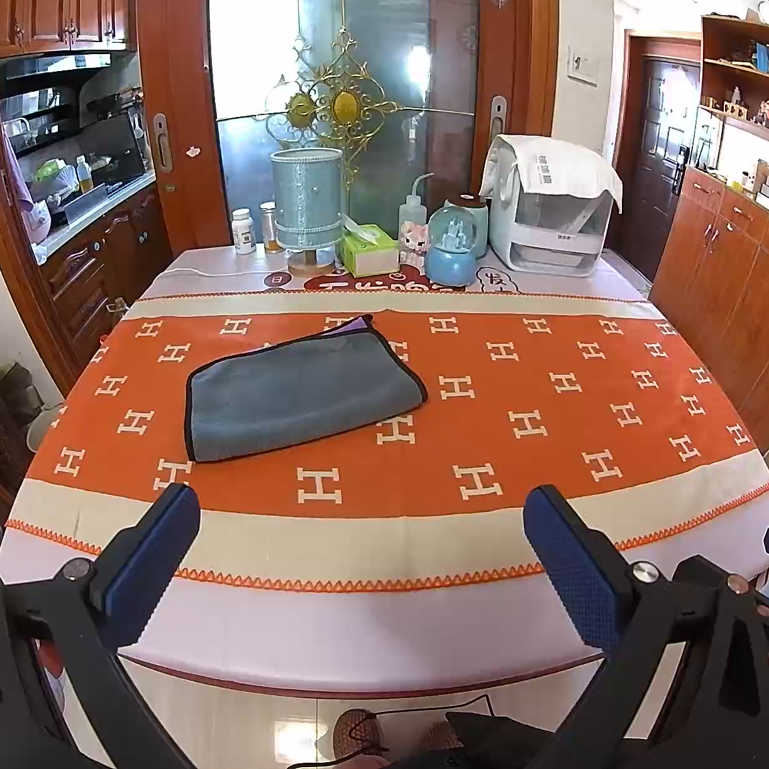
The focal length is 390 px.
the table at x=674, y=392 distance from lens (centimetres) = 49.3
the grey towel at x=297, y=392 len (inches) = 11.6
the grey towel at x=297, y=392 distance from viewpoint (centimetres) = 49.1
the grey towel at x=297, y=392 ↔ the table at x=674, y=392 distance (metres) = 0.616
